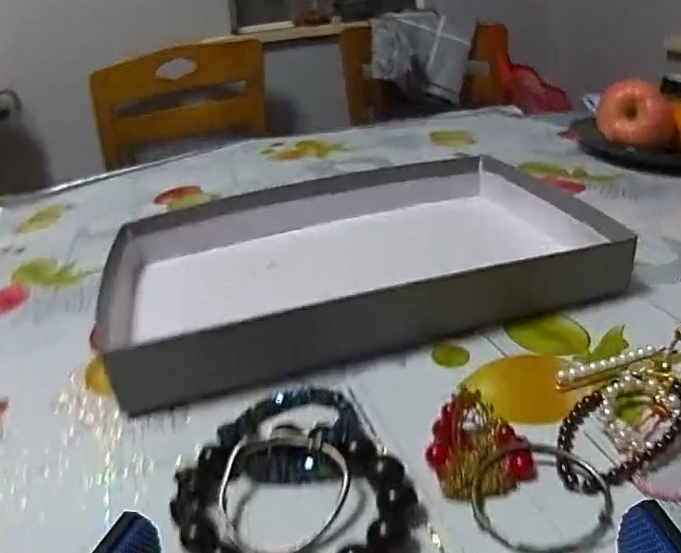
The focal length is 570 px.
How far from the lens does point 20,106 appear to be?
1.269 meters

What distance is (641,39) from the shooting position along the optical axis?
1.143 m

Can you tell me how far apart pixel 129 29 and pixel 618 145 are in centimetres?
120.6

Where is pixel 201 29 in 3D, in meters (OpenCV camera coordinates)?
(-0.358, -0.634, 1.336)

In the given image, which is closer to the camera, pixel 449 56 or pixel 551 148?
pixel 551 148

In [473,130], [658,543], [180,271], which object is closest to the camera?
[658,543]

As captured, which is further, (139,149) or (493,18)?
(493,18)

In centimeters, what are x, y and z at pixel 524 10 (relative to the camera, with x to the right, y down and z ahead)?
(52.0, -80.6, 151.0)

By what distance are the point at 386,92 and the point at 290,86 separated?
0.868ft

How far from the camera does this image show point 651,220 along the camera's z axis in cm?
41.4

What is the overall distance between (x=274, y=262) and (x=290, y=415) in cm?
19.2

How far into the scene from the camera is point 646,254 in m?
0.358

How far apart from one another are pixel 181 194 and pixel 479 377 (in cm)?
54.2

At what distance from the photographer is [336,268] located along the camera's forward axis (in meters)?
0.406

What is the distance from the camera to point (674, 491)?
172 mm

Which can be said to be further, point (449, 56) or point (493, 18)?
point (493, 18)

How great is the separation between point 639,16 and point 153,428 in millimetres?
1356

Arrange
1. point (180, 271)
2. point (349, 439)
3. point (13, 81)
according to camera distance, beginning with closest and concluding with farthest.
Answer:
point (349, 439) → point (180, 271) → point (13, 81)

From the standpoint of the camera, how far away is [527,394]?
0.243m

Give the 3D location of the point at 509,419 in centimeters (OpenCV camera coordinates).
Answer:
(7.2, 6.0, 23.0)

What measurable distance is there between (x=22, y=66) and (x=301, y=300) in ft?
4.267

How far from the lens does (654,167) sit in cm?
54.8

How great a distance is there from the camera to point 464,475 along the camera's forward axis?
198 mm
